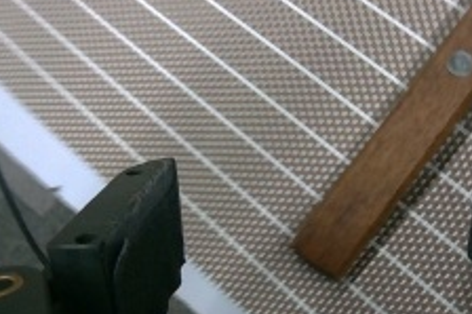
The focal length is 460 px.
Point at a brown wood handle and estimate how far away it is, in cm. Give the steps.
Pixel: (342, 224)
Edges: (409, 87), (456, 122)
Size in the image = sqrt((456 - 409)^2 + (122 - 87)^2) = 59 px
Actual size: about 1.5 cm
Depth = focal length * actual size / size in the image = 460 * 1.5 / 59 = 11.7 cm
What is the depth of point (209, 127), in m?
0.14
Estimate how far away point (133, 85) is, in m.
0.14
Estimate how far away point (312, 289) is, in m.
0.13
